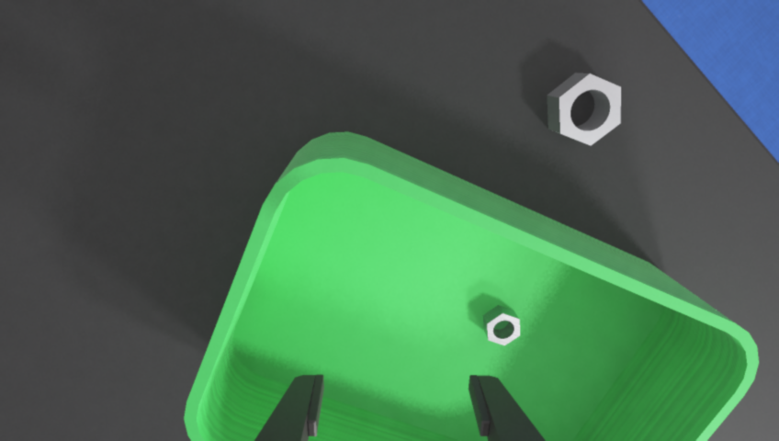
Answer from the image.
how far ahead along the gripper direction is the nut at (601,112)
3.4 inches.
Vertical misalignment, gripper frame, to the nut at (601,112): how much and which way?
2.7 inches up.
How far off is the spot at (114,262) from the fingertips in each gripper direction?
5.1 inches to the left; 0.0 inches up; 3.2 inches forward.
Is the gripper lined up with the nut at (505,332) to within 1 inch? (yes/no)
No.
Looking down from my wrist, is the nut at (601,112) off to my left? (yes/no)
No.
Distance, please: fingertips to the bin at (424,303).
3.5 inches.
